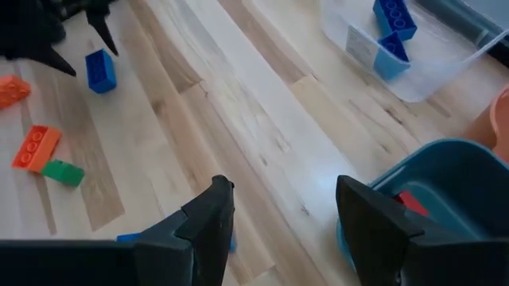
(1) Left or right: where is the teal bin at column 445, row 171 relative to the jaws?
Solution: With respect to the fingers, the teal bin at column 445, row 171 is located on the right.
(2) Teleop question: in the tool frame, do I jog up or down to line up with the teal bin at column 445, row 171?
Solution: To aim directly at the teal bin at column 445, row 171, the end effector must shift, in its own frame, down.
